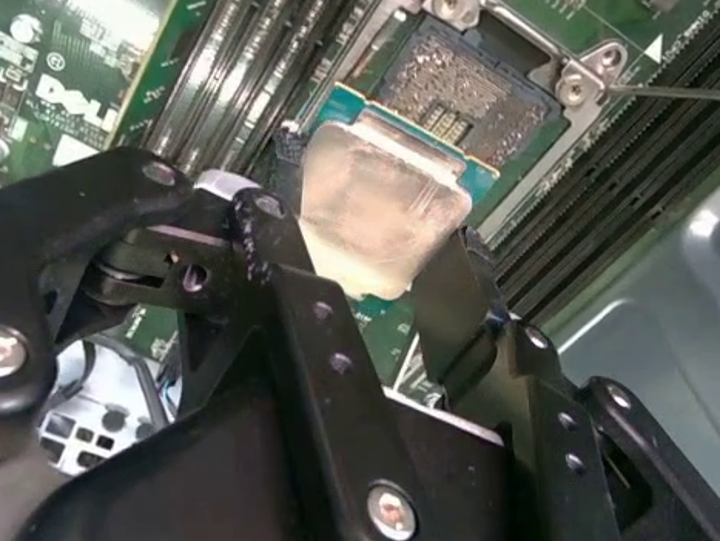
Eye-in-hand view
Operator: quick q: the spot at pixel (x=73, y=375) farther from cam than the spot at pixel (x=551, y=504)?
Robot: Yes
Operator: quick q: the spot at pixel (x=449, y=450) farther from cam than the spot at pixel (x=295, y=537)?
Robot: Yes
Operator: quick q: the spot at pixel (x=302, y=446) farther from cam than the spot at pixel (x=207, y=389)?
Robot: No
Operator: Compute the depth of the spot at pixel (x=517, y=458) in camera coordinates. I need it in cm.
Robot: Around 9.0cm
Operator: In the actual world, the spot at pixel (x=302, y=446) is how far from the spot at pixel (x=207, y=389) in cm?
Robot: Around 3.3cm
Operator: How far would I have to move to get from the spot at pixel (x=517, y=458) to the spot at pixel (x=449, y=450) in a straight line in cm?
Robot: Around 1.1cm
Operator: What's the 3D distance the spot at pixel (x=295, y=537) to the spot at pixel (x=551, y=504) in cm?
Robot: Around 3.4cm
